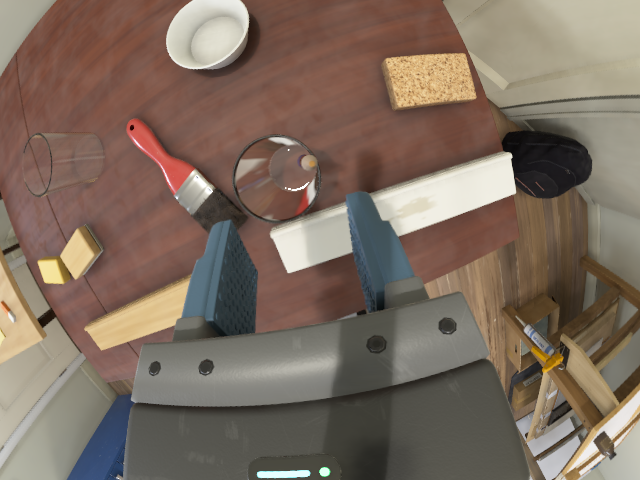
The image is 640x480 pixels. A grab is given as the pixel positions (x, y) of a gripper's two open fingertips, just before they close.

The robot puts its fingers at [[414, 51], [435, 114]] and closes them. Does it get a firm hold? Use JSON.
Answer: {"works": true}

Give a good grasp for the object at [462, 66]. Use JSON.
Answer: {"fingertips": [[418, 51], [434, 113]]}

